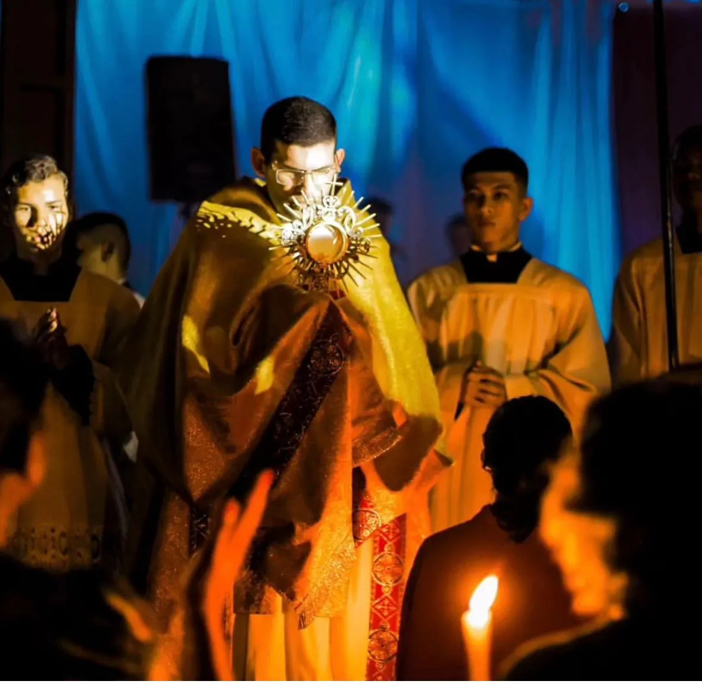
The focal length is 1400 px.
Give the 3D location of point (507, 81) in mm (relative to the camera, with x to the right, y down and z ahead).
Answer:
(641, -1067, 5723)

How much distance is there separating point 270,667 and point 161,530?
1.74 feet

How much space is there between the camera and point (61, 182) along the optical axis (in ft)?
14.9

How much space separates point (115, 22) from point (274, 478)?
2148 mm

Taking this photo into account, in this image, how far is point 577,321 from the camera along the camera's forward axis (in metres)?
4.92

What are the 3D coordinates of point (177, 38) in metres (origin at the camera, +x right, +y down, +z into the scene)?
(-0.67, -1.17, 5.41)

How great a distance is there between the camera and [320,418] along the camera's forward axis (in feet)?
13.8

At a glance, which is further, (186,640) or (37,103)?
(37,103)

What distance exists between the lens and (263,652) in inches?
167

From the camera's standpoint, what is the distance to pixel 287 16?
5.55 meters

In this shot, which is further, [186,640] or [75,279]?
[75,279]

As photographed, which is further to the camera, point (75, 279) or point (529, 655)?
point (75, 279)

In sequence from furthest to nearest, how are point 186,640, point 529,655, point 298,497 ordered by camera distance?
point 298,497 > point 186,640 > point 529,655

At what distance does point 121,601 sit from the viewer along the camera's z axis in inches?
132

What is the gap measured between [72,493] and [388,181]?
191cm

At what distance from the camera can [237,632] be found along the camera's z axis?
427 cm

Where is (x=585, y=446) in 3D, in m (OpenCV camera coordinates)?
(0.37, 0.17, 2.23)

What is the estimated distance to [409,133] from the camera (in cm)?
563

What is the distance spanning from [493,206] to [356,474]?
1.14 meters

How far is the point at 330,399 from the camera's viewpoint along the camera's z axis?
4.21 metres

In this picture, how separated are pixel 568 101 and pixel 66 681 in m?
4.01

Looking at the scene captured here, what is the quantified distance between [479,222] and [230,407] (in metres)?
1.26

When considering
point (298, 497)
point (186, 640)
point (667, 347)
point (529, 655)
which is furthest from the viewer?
point (667, 347)
